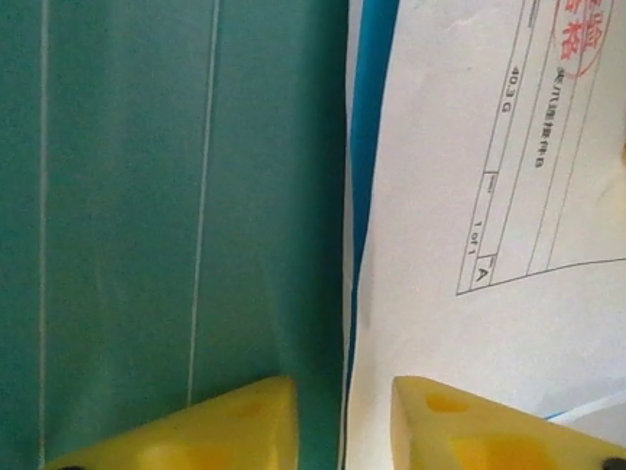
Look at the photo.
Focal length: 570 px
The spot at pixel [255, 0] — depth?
About 7.3 centimetres
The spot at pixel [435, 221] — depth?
About 10.3 centimetres
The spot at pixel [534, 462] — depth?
About 7.0 centimetres
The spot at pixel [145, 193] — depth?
About 7.3 centimetres
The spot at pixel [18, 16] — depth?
About 5.9 centimetres
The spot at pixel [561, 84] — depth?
About 11.0 centimetres
